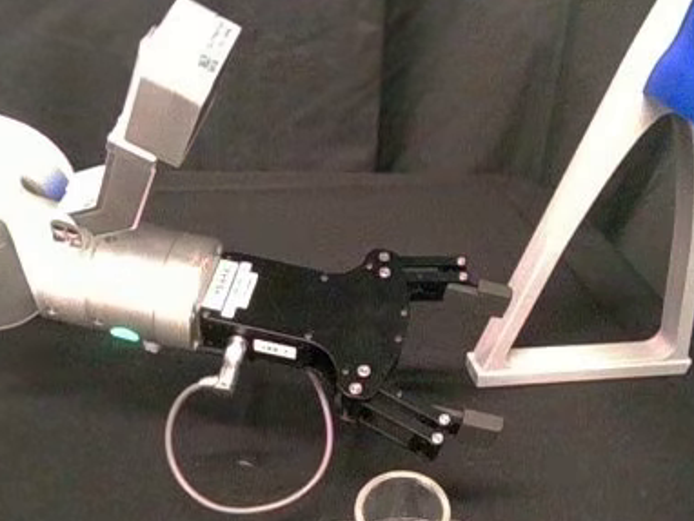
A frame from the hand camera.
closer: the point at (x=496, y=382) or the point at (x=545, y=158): the point at (x=496, y=382)
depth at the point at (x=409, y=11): 0.730 m
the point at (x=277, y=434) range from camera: 0.433 m
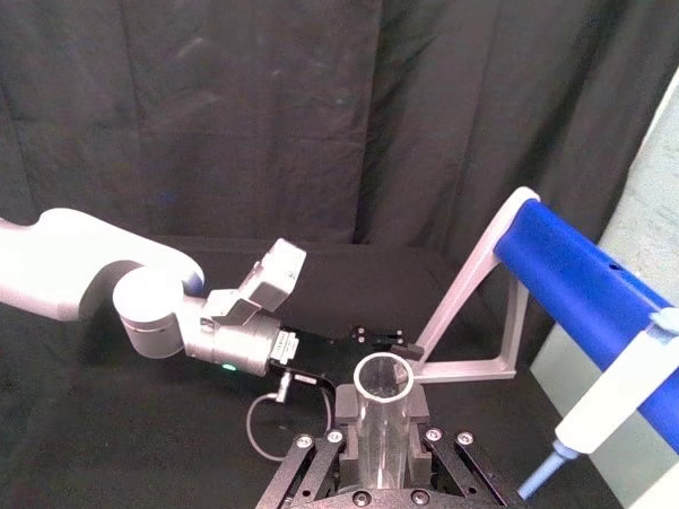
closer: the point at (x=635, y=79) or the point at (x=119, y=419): the point at (x=119, y=419)
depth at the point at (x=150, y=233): 0.848 m
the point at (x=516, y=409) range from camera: 0.574 m
